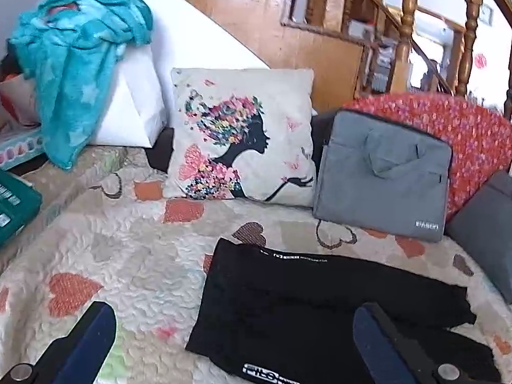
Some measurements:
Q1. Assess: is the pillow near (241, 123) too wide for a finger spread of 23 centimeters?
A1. yes

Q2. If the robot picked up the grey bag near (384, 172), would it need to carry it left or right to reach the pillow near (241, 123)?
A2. left

